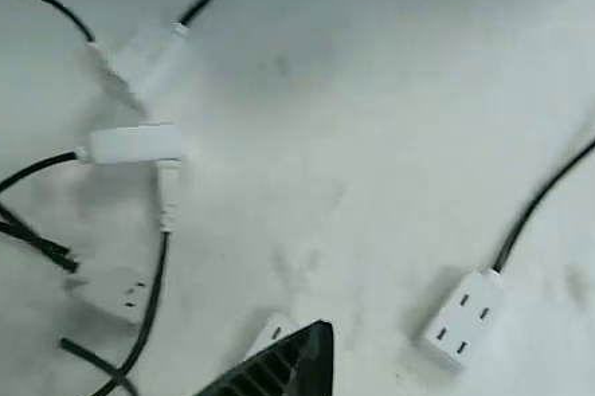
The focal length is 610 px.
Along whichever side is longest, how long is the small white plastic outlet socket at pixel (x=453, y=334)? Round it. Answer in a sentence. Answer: At full length, the small white plastic outlet socket at pixel (x=453, y=334) measures close to 0.05 m.
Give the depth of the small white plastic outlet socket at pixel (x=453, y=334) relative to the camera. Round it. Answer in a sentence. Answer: The depth of the small white plastic outlet socket at pixel (x=453, y=334) is 0.31 m.
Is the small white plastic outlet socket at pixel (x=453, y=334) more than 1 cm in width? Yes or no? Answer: yes
